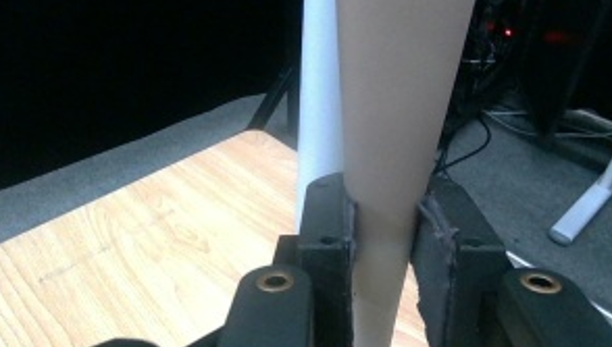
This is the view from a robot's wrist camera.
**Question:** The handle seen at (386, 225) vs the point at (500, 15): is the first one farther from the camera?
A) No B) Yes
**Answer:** A)

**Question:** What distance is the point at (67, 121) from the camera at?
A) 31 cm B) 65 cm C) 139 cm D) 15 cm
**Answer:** C)

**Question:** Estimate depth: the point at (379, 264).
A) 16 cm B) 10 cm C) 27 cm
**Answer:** B)

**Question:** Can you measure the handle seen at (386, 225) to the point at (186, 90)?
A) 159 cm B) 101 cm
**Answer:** A)

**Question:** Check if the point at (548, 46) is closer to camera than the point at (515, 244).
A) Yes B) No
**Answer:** B)

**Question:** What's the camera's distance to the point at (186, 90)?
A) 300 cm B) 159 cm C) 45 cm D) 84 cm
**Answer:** B)

